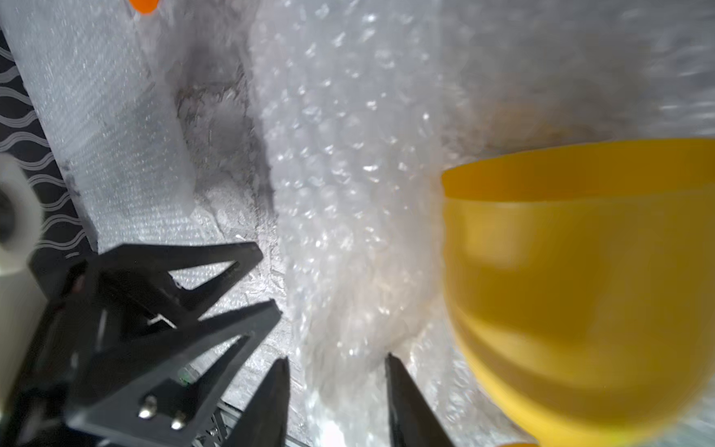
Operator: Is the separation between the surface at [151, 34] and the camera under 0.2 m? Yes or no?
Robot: No
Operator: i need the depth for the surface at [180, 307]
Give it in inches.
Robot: 5.7 in
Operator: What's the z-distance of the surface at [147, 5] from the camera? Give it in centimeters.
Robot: 23.6 cm
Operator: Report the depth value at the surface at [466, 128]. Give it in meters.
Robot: 0.144 m
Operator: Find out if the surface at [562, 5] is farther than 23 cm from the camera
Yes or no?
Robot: No
